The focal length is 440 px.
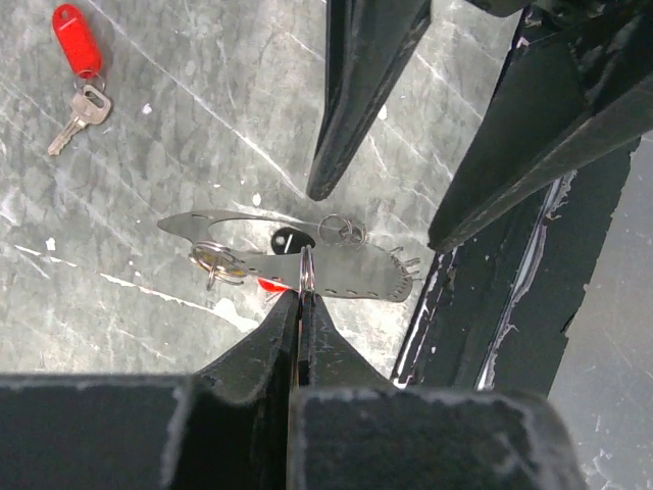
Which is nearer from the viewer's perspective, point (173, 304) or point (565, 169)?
point (565, 169)

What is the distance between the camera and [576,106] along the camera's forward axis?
0.107 metres

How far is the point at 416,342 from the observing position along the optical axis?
323 mm

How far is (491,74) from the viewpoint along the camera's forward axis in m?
0.317

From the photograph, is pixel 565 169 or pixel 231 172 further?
pixel 231 172

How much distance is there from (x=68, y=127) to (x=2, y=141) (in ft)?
0.148

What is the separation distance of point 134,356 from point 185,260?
0.250ft

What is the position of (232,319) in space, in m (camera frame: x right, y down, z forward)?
(-0.066, 0.052, 0.309)

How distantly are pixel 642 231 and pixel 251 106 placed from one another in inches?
11.96

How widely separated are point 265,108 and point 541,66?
0.207 m

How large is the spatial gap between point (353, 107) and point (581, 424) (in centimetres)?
33.9

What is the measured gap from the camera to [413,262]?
12.48 inches

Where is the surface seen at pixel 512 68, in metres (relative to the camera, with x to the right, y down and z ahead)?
(0.061, -0.058, 0.145)

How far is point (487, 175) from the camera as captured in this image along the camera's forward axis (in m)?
0.135

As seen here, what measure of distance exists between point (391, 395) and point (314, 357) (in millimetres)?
56

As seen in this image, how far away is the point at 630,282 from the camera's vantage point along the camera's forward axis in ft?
1.095

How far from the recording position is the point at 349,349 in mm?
95

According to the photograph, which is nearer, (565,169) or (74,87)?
(565,169)

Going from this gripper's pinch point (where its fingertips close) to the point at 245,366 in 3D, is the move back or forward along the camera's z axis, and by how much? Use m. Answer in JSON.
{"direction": "back", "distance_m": 0.066}

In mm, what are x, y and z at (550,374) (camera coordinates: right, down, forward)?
(169, 97, 331)

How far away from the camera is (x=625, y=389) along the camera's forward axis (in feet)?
1.112

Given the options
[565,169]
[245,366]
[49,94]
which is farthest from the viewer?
[49,94]

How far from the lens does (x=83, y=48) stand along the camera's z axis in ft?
0.925

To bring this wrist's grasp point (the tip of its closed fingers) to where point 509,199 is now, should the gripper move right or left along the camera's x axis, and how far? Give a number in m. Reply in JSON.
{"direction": "right", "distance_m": 0.061}

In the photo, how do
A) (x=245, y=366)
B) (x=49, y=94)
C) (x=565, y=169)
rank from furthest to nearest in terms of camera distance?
(x=49, y=94), (x=565, y=169), (x=245, y=366)

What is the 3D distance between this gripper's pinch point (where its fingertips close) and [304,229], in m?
0.164

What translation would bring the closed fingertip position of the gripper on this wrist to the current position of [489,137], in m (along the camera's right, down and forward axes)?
(0.060, -0.053, -0.007)
